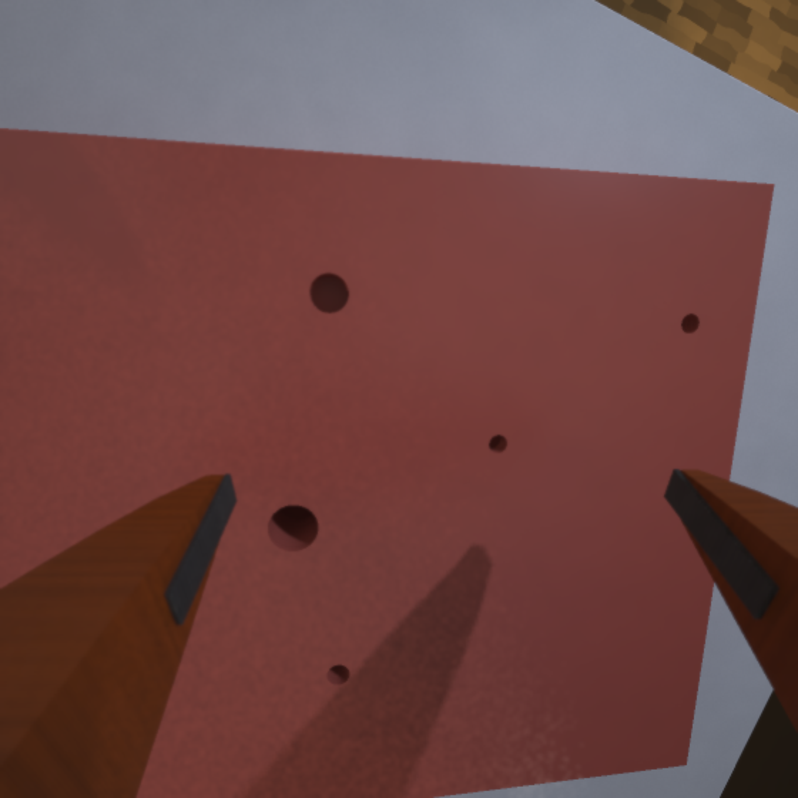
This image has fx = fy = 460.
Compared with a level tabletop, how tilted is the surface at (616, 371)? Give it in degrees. 0
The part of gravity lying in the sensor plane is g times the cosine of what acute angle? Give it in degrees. 77
